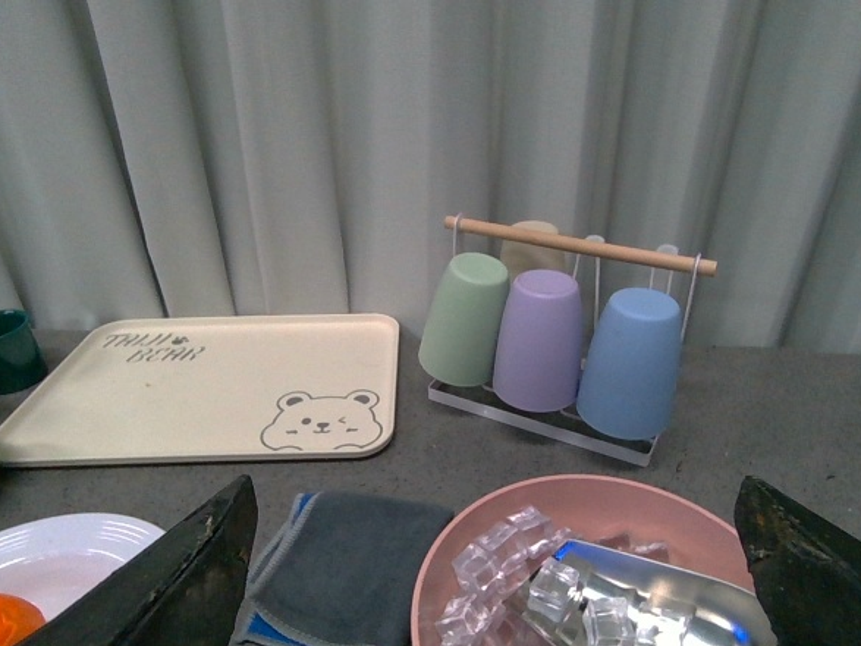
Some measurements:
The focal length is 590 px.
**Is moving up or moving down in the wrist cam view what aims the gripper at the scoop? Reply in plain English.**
Down, in its own frame.

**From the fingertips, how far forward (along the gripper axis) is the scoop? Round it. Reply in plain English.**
5 inches forward.

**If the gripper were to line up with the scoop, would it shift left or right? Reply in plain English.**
That's right.

